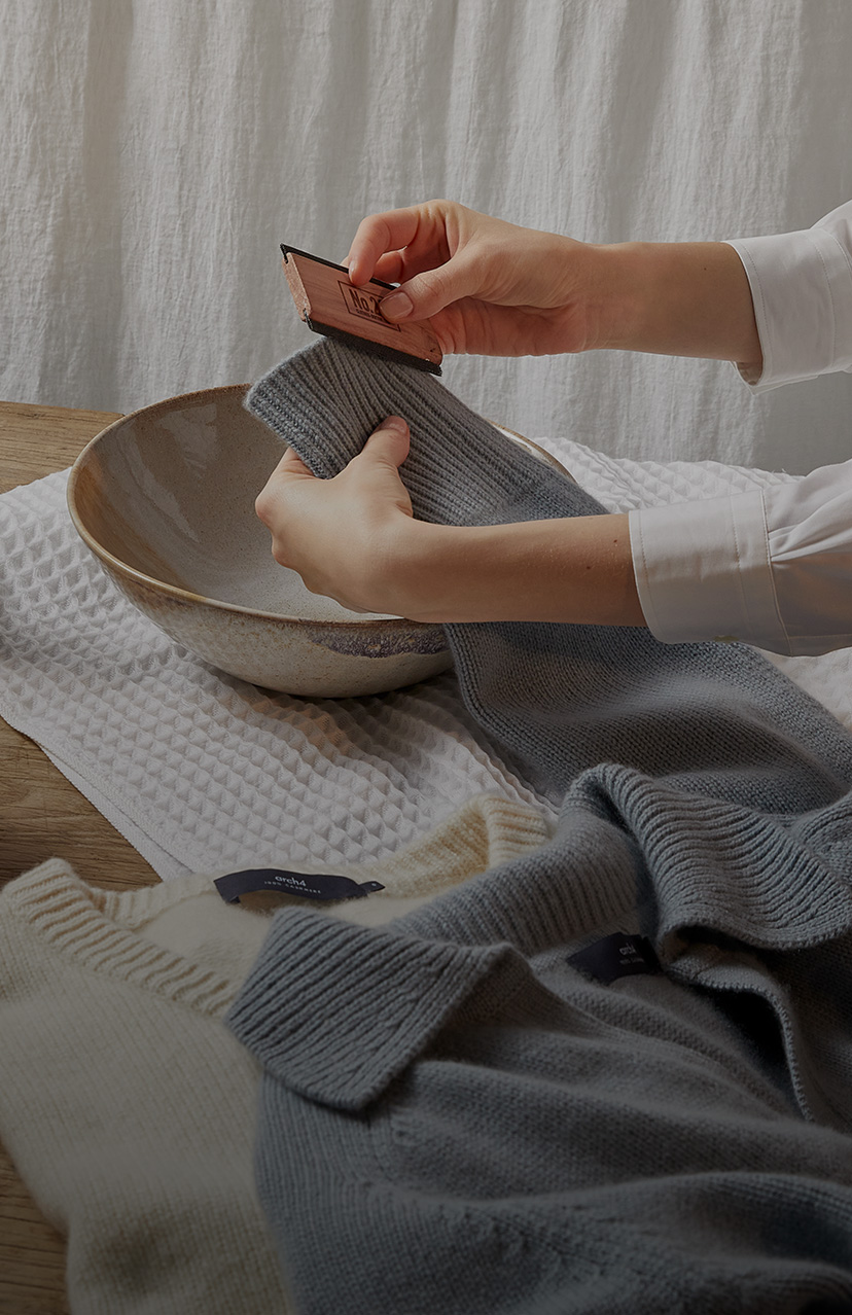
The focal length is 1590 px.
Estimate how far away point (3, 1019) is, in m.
0.617
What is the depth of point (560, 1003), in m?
0.601
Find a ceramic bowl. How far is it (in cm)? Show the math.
Position in the image: (226, 555)
Opposite edges: (96, 436), (384, 689)
Apparent span = √((384 - 96)² + (689 - 436)²) = 383 px
Physical span ≈ 22.0 cm
Depth = focal length × physical span / apparent span = 1590 × 22.0 / 383 = 91.3 cm
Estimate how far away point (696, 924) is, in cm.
64.0
